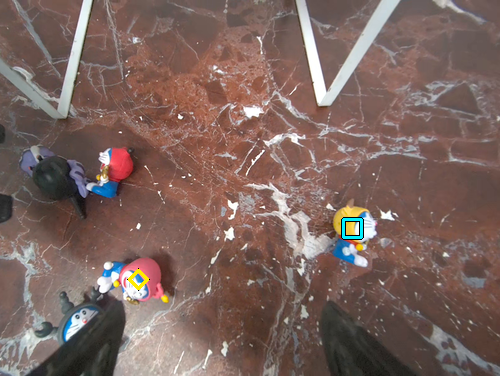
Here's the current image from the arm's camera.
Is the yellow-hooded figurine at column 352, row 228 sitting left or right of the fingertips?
Right.
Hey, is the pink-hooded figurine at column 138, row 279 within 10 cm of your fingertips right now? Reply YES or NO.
YES.
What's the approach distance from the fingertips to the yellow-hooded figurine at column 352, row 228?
Around 7.0 cm.
